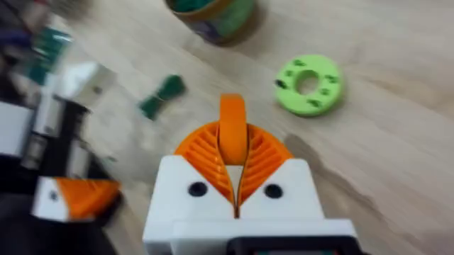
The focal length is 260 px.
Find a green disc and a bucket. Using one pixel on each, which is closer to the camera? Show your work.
Green disc: pixel (311, 105), depth ≈ 35.4 cm
Bucket: pixel (216, 21), depth ≈ 39.8 cm
Comparison: 35.4 < 39.8
Answer: green disc
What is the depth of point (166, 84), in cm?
47.8
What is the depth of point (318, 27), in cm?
41.4
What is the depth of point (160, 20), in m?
0.573
